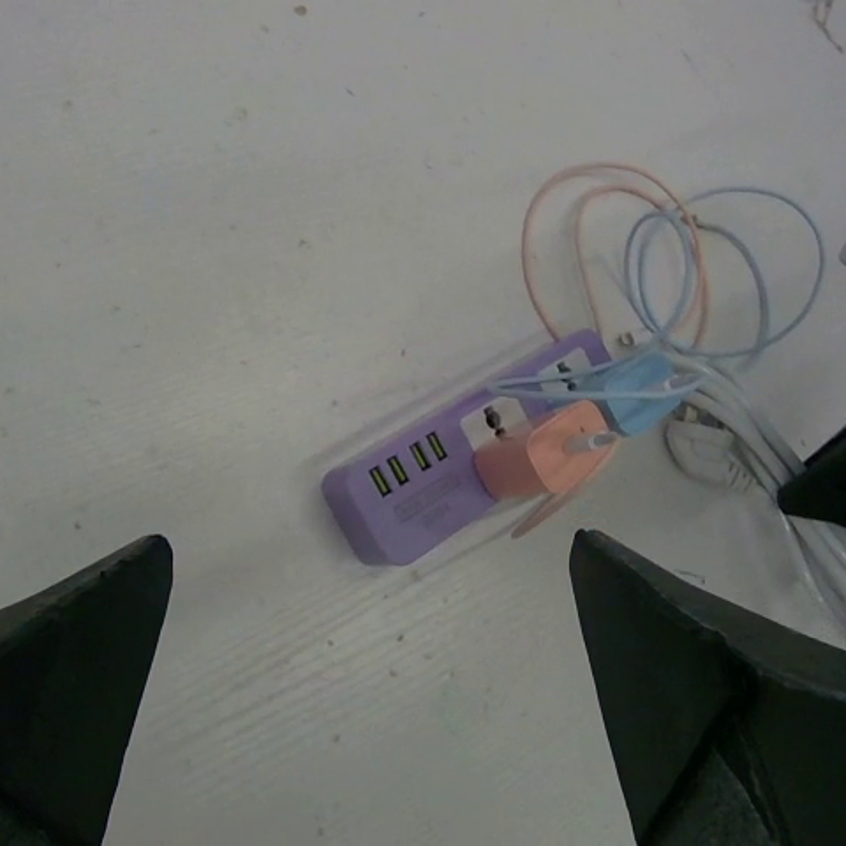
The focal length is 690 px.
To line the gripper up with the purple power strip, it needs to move 10 mm to the right.
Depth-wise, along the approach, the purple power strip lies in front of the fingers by 94 mm.
